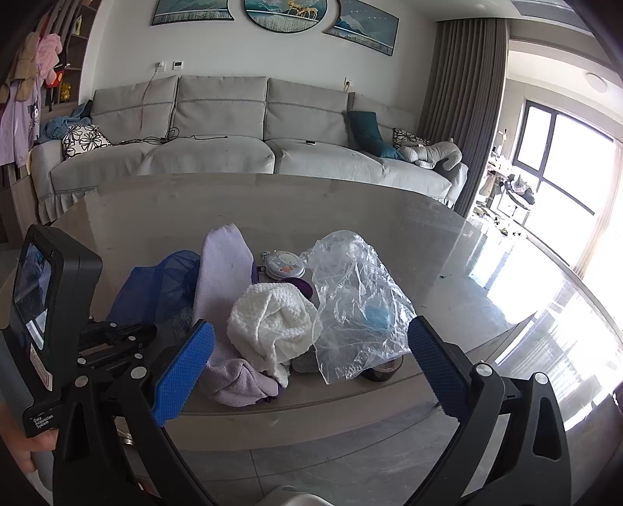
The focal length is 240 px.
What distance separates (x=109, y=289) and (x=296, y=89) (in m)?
1.99

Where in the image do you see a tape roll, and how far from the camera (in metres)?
(384,372), 0.199 metres

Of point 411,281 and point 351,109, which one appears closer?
point 411,281

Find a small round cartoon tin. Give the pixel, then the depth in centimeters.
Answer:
[282,265], 31.4 centimeters

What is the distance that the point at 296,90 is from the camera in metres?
1.61

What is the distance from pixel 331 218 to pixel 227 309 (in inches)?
14.08

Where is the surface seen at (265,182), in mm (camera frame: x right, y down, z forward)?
(-126, -205, 637)

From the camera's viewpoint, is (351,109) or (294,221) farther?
(351,109)

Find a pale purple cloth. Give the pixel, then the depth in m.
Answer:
(226, 280), 0.205 m

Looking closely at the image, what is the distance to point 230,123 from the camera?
1.49m

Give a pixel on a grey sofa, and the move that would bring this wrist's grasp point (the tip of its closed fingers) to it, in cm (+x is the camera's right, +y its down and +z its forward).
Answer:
[234, 156], offset (-40.9, -56.8, 101.8)

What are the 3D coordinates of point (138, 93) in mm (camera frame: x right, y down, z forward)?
(-1320, -1247, 1132)

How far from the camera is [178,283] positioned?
0.21m

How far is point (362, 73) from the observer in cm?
180.5

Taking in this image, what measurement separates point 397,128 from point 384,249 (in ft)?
7.02

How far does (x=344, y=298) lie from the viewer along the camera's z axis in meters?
0.20

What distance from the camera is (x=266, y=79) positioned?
1509mm

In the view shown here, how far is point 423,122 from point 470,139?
0.67 metres

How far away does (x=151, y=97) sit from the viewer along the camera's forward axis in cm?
118.8

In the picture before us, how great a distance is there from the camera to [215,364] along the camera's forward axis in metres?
0.14

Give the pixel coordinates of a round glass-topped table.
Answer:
(156, 218)

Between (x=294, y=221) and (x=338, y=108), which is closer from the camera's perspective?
(x=294, y=221)

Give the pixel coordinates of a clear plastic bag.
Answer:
(358, 304)
